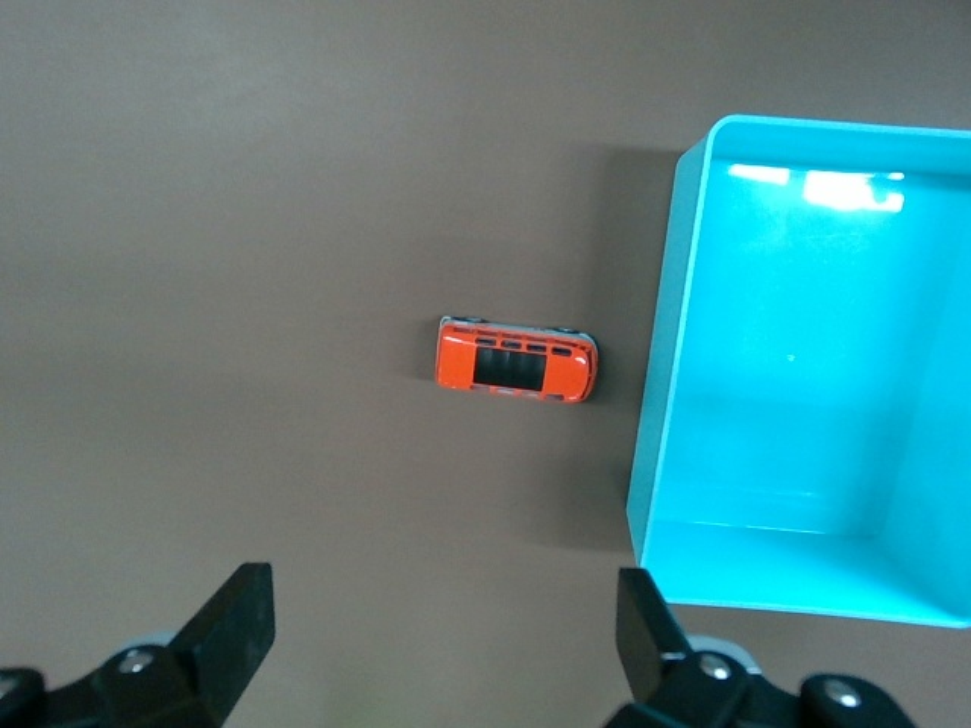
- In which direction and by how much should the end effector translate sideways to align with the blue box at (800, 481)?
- The left/right displacement of the blue box at (800, 481) relative to the tool tip is 27.5 cm to the right.
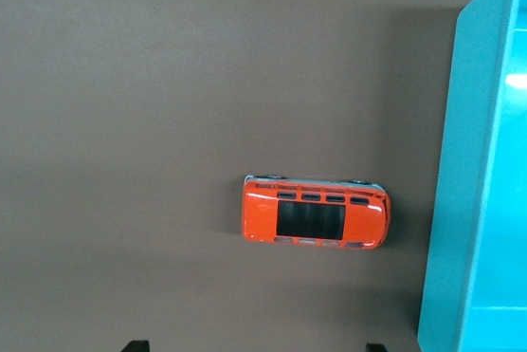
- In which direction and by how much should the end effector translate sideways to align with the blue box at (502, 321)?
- The left/right displacement of the blue box at (502, 321) relative to the tool tip is 22.3 cm to the right.
